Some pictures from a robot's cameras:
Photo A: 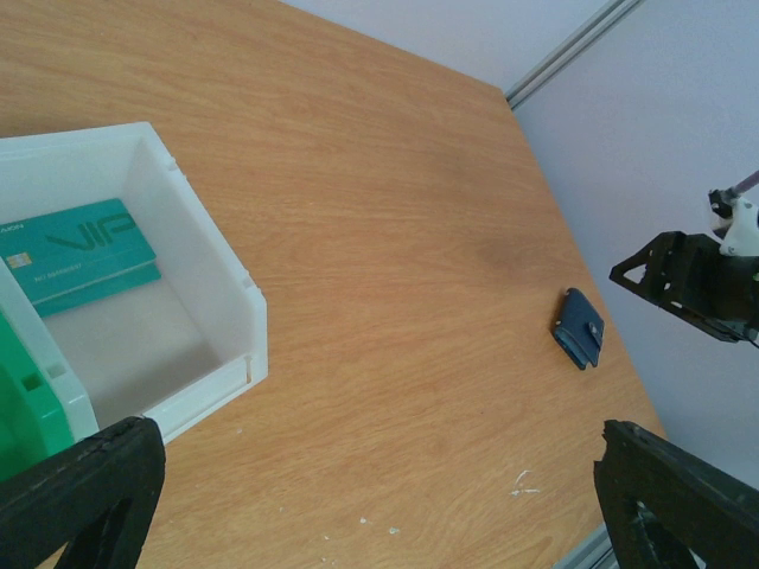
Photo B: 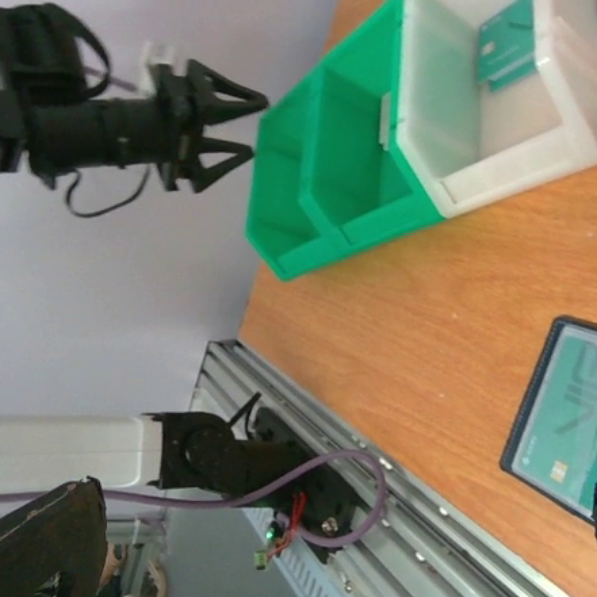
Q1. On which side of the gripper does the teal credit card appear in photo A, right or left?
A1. left

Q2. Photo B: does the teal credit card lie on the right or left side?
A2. right

